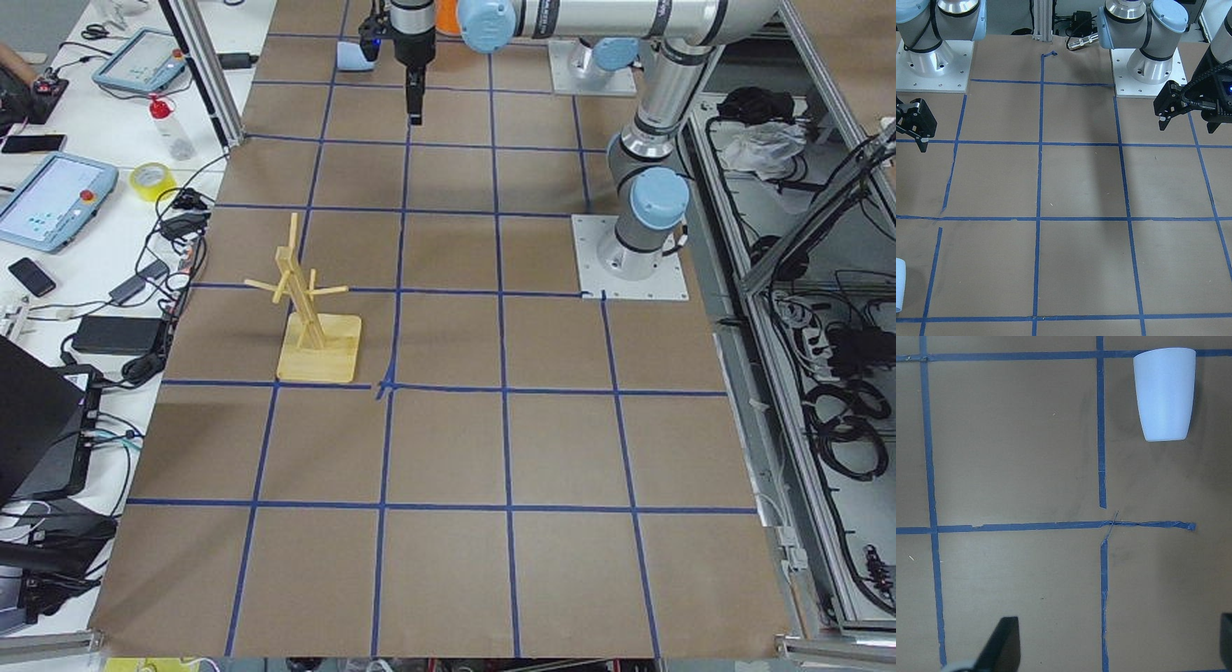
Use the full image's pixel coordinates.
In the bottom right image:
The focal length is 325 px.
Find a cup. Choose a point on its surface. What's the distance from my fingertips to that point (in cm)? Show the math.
Where the fingertips would meet: at (1117, 621), depth ≈ 16.0 cm
Cup: at (1165, 395), depth ≈ 39.9 cm
Ahead = object depth - fingertip depth = 39.9 - 16.0 = 23.9 cm
Right of the fingertips ≈ 7.7 cm
Down from the fingertips ≈ -19.2 cm
Straight-line distance = sqrt(ahead^2 + right^2 + down^2) = sqrt(23.9^2 + 7.7^2 + (-19.2)^2) = 31.6 cm
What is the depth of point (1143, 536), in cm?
48.3
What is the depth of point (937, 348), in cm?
44.4
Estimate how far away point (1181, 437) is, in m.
0.417
